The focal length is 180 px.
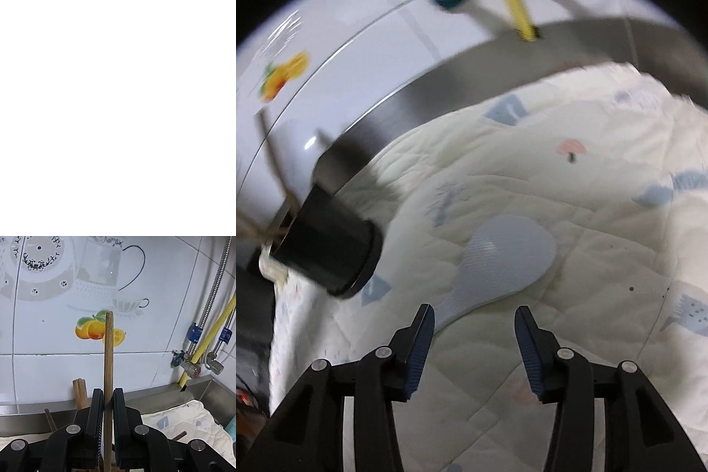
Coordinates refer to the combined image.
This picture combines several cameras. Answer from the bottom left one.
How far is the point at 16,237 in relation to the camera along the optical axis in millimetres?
171

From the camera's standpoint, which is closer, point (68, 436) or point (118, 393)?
point (68, 436)

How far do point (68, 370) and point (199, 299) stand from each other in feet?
1.112

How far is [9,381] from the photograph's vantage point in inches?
10.68

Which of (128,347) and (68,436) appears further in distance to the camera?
(128,347)

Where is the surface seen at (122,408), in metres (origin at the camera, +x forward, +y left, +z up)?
(0.101, -0.003, -0.031)

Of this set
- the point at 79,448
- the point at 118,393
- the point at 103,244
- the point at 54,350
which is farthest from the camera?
the point at 54,350

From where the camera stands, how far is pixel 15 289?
20.7 centimetres

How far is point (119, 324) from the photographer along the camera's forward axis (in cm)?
32.5

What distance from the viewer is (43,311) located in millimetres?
245

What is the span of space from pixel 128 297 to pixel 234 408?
21.61 inches

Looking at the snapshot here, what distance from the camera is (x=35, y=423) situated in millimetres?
309

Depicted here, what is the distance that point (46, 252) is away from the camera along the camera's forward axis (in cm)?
20.2

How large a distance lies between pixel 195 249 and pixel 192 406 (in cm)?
48.6

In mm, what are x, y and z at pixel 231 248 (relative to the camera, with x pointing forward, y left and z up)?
(375, -321, 287)

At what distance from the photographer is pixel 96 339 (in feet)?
1.042

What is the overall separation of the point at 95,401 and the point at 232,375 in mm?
638
